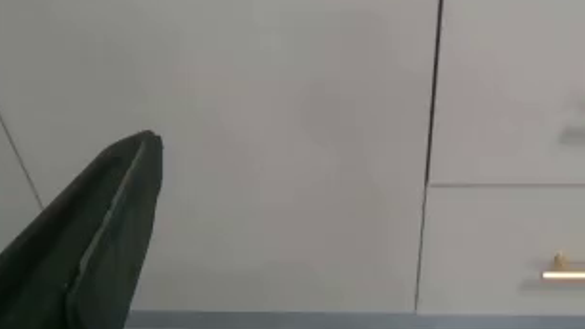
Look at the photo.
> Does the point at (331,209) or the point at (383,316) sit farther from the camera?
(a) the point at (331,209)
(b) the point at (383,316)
(b)
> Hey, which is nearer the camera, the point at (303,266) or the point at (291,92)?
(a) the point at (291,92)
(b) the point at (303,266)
(a)
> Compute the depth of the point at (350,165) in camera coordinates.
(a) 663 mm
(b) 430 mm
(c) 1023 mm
(a)
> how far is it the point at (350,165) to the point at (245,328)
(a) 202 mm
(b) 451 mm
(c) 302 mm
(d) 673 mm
(c)
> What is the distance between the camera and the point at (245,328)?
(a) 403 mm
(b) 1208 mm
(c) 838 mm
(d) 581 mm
(c)
